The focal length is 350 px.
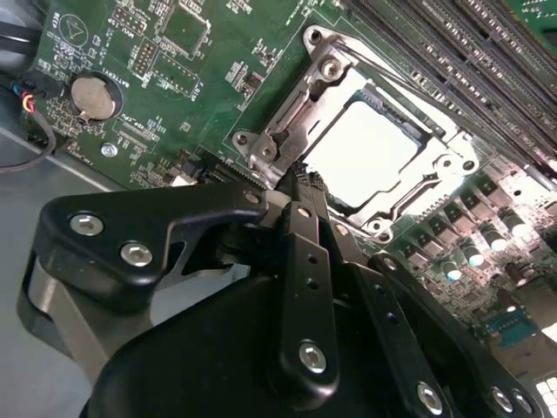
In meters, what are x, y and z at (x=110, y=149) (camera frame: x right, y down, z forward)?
(-0.084, -0.029, 0.174)

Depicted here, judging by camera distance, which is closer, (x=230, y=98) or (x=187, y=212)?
(x=187, y=212)

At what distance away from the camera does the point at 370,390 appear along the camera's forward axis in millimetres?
69

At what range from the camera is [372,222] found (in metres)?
0.179

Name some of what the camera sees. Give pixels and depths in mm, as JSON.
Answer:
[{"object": "coin battery", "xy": [94, 97], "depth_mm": 155}, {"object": "green motherboard", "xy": [175, 78], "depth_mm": 154}, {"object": "cpu cover", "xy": [335, 83], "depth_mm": 143}]

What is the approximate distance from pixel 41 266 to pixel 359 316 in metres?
0.072

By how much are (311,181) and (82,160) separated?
0.122 m

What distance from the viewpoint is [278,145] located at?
162mm

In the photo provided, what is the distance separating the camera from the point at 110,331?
0.212 ft

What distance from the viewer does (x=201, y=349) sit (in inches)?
2.45

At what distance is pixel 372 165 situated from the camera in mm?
160

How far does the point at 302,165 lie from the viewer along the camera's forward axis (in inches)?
6.21

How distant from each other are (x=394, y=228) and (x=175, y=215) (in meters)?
0.136

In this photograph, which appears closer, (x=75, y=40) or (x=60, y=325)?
(x=60, y=325)

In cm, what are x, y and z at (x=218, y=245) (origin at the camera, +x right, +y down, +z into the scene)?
(-1.8, 1.2, 10.6)

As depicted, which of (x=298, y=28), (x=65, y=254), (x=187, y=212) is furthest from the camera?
(x=298, y=28)

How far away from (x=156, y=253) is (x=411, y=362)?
58mm

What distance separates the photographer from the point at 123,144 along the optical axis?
0.570 feet
